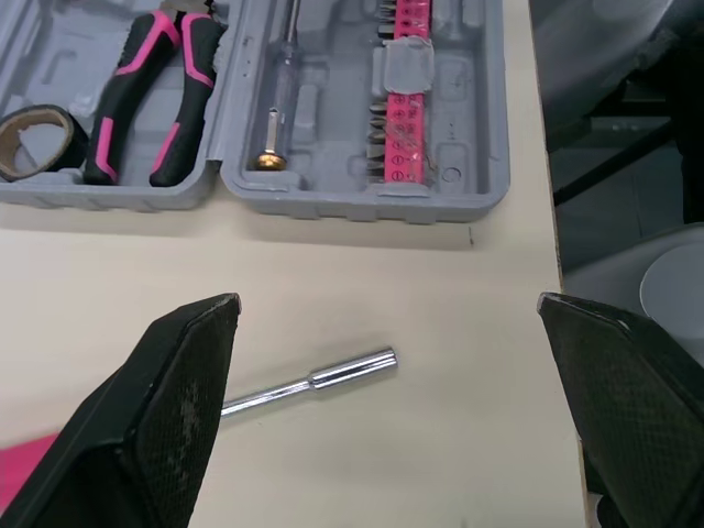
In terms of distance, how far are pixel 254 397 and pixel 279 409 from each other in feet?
0.04

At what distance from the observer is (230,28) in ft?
0.71

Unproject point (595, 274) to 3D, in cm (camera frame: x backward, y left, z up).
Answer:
(-29.5, -16.7, -0.6)

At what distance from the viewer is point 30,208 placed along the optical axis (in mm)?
207

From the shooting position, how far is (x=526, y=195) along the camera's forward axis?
7.83 inches

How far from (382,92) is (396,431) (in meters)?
0.15

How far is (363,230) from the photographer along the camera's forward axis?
0.638 feet

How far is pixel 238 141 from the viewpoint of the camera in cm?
18.9

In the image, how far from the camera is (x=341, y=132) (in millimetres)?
204

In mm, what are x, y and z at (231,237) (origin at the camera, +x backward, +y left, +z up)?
(-196, 55, 13)

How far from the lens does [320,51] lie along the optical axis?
21.7 centimetres

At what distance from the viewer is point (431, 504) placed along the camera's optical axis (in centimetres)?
16.2

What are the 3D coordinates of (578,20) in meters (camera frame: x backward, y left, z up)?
(-0.349, -0.184, 0.201)

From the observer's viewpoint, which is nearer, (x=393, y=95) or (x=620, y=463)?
(x=620, y=463)

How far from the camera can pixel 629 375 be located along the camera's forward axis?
70 millimetres

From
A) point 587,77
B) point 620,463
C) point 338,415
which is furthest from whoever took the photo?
point 587,77

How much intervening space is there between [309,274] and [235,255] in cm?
3.4

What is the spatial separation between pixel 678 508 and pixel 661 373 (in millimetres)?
19

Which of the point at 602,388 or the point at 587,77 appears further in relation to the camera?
the point at 587,77

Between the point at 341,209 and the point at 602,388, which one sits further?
the point at 341,209

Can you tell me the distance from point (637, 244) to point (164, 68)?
29.9 cm

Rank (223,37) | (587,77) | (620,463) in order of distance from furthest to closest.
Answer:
(587,77) > (223,37) > (620,463)

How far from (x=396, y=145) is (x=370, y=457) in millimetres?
129
